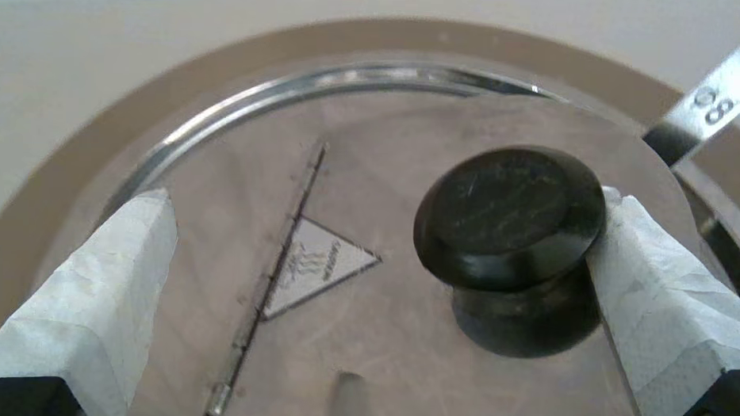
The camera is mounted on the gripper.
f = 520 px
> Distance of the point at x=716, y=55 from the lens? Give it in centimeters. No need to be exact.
That's 27 cm.
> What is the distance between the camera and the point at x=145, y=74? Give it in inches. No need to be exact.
Close to 10 in.
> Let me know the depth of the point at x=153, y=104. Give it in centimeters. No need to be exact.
23 cm from the camera.
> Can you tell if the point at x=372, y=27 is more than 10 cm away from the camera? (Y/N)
Y
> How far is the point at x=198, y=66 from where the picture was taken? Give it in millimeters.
Estimated at 248 mm.
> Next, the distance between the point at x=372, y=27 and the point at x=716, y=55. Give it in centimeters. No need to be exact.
Around 17 cm, point to point.
